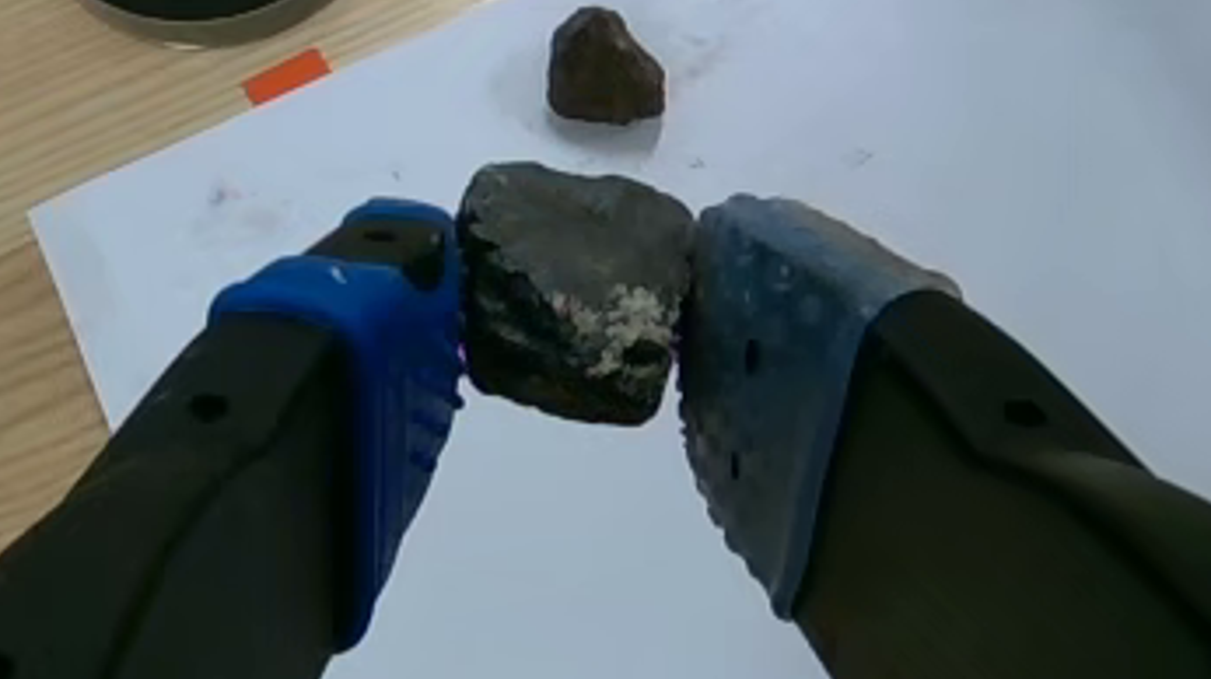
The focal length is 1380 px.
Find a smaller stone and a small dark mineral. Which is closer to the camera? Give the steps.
Smaller stone: pixel (603, 78), depth ~ 30.5 cm
Small dark mineral: pixel (572, 264), depth ~ 13.8 cm
Comparison: 13.8 < 30.5
Closer to the camera: small dark mineral
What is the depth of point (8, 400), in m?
0.30
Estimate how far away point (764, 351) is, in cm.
12.6
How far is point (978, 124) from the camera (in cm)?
31.4
